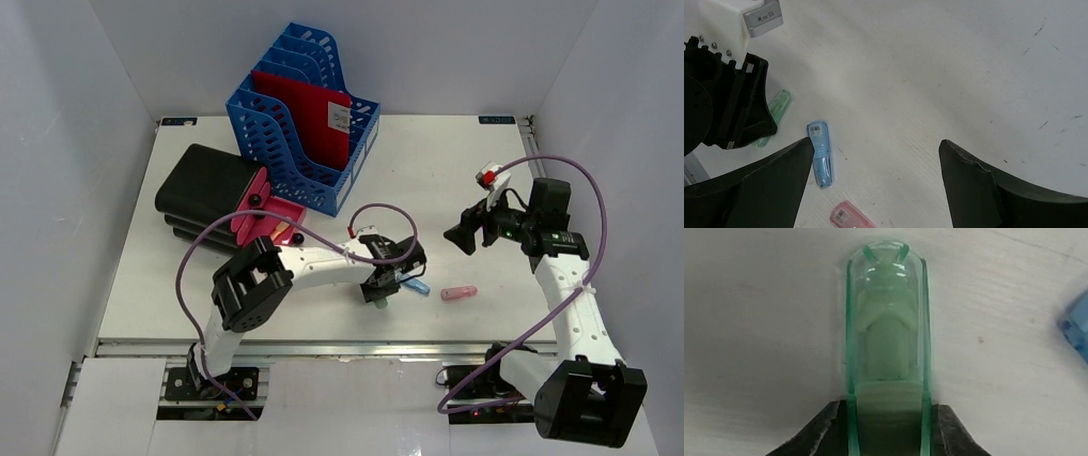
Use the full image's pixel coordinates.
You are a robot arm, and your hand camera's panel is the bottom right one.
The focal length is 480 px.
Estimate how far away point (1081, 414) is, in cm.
16.4
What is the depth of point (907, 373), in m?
0.134
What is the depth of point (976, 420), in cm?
16.0
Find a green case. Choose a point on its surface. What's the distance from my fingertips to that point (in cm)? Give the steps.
Where the fingertips would meet: pixel (889, 414), depth ≈ 14.9 cm
Green case: pixel (886, 345), depth ≈ 13.0 cm
Ahead = object depth − fingertip depth = 13.0 − 14.9 = -1.9 cm
Right of the fingertips ≈ 0.0 cm
Down from the fingertips ≈ -2.1 cm
Straight-line distance = √(ahead² + right² + down²) = √((-1.9)² + 0.0² + (-2.1)²) = 2.8 cm
